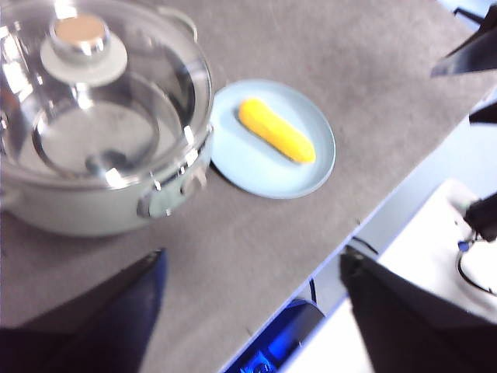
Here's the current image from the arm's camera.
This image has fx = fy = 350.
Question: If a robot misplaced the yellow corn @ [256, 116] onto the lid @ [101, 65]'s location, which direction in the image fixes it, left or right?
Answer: Right

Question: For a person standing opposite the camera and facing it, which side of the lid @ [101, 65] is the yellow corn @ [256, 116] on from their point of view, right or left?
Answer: Left

